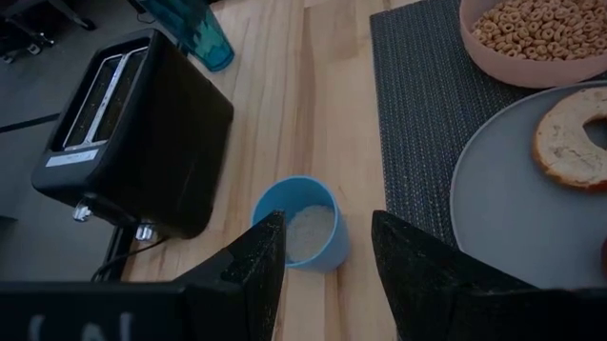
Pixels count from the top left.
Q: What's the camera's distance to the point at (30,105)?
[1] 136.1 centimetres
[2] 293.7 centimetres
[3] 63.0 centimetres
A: [2] 293.7 centimetres
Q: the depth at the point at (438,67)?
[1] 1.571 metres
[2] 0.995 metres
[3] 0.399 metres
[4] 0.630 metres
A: [3] 0.399 metres
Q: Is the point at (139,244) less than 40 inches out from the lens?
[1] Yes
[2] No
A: [1] Yes
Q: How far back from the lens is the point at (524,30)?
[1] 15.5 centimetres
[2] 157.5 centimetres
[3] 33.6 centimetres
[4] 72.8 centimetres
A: [3] 33.6 centimetres
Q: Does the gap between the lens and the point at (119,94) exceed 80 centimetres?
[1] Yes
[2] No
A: [2] No
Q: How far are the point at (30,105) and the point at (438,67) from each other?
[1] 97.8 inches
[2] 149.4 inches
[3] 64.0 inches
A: [2] 149.4 inches
